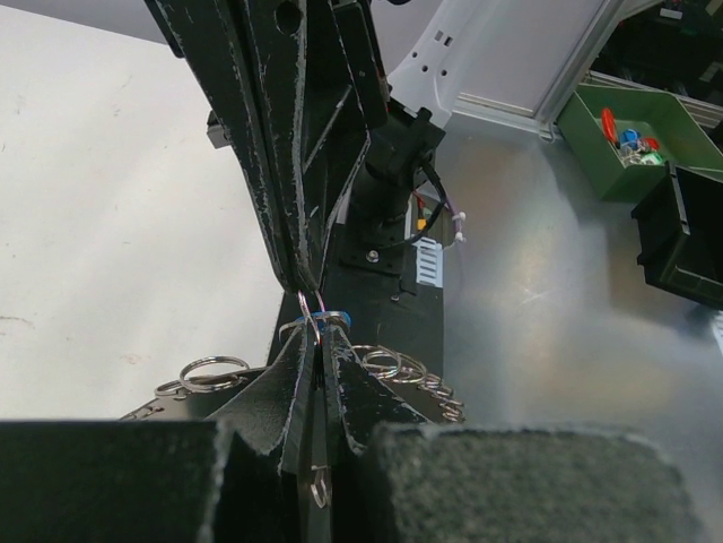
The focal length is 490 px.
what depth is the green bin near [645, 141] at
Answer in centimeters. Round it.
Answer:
About 81 centimetres.
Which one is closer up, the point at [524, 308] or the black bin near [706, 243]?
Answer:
That would be the point at [524, 308].
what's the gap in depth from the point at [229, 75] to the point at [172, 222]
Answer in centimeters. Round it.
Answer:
I'd say 36 centimetres.
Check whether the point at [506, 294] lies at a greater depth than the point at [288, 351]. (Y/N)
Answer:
Y
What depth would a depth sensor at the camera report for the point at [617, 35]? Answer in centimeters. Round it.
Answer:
Maybe 213 centimetres.
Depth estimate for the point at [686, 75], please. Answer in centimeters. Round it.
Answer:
About 223 centimetres from the camera.
